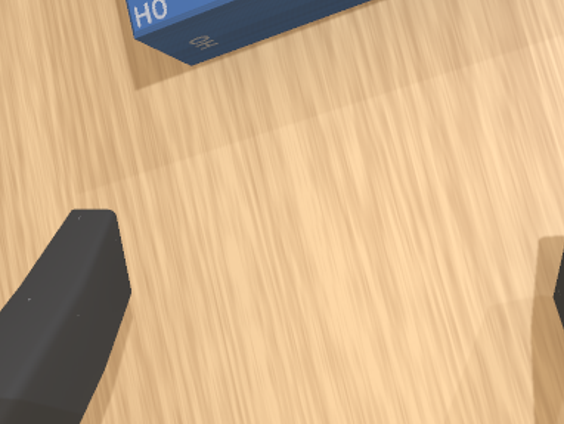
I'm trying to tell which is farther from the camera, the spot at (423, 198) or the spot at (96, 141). Given the spot at (423, 198) and the spot at (96, 141), the farther one from the lens is the spot at (96, 141).
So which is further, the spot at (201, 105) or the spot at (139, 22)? Between the spot at (201, 105) and the spot at (139, 22), the greater distance from the camera belongs to the spot at (201, 105).
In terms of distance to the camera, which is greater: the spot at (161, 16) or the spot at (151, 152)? Comparing how far the spot at (161, 16) and the spot at (151, 152) are from the camera, the farther is the spot at (151, 152).
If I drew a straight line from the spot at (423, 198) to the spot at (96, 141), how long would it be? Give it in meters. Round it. The Euclidean distance from the spot at (423, 198) to the spot at (96, 141) measures 0.07 metres.
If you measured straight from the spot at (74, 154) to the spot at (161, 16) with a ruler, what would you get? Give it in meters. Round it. The estimated distance from the spot at (161, 16) to the spot at (74, 154) is 0.04 metres.
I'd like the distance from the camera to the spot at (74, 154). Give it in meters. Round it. Looking through the camera, the spot at (74, 154) is about 0.16 metres away.
